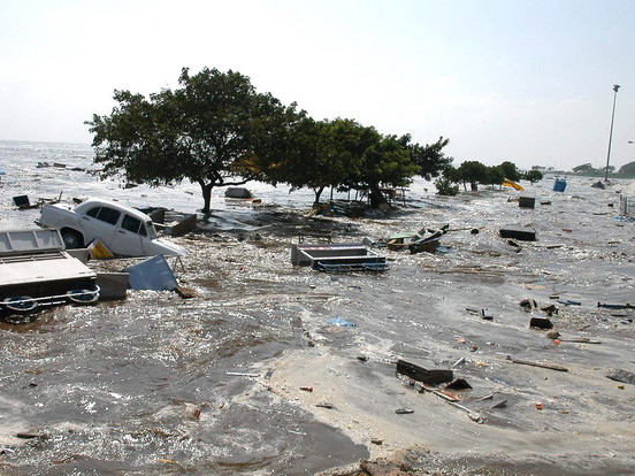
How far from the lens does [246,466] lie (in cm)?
573

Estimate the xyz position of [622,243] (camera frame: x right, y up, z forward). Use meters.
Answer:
(13.50, -0.23, 26.95)

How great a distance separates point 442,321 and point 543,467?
620 cm

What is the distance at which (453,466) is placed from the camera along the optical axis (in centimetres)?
596

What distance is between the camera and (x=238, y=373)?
8.32m

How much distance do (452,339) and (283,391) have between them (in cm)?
430

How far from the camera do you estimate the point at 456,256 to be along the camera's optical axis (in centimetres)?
2106

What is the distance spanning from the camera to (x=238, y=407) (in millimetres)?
7116

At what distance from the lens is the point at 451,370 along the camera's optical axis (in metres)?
8.46

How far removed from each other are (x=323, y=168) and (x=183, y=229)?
33.3 ft

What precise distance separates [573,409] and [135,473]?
545cm

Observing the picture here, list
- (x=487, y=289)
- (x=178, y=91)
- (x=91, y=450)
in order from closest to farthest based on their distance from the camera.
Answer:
(x=91, y=450)
(x=487, y=289)
(x=178, y=91)

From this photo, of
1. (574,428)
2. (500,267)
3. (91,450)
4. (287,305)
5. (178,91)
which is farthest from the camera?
(178,91)

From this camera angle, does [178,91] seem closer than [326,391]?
No

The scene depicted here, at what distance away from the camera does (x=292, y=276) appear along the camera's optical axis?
51.7ft

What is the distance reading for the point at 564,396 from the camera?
823 cm

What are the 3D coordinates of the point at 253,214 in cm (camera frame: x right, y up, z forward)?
(-354, 131, 3310)

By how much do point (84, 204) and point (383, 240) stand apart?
36.8 feet

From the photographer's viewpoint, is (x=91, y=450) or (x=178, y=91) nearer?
(x=91, y=450)

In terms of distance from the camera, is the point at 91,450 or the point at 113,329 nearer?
the point at 91,450

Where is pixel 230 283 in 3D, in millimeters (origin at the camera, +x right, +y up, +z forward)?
(-2084, -1088, 14321)

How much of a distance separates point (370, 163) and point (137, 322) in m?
29.3

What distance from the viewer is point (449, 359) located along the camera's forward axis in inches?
380
